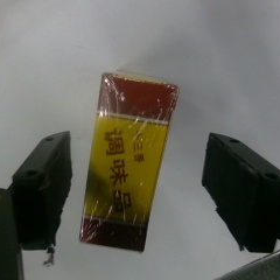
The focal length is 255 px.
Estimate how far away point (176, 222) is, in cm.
22.7
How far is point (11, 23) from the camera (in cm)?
18.4
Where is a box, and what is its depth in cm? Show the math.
Position in the image: (127, 175)
Edges: (113, 246), (141, 77)
Size in the image = sqrt((141 - 113)^2 + (246 - 77)^2) = 171 px
Actual size ≈ 6.0 cm
Distance = focal length * actual size / size in the image = 255 * 6.0 / 171 = 8.9 cm
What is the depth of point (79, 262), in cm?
24.1
